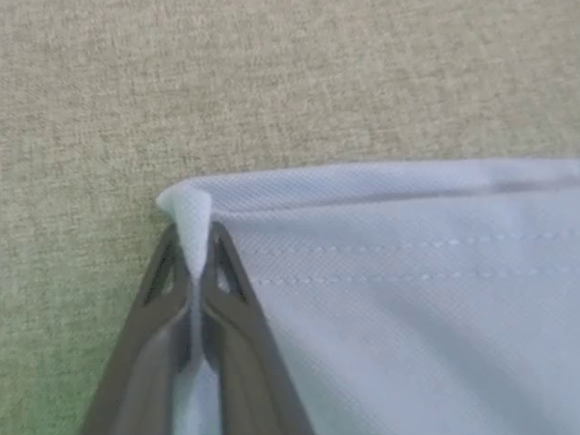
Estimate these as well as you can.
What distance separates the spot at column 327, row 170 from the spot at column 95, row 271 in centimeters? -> About 5.8 cm.
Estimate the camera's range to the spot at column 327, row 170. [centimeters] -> Looks like 10.8 cm.
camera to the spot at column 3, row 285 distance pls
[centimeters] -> Roughly 8.7 cm.
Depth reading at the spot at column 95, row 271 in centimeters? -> The depth is 9.1 cm.
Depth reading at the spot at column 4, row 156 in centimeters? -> It's about 9.0 cm away.
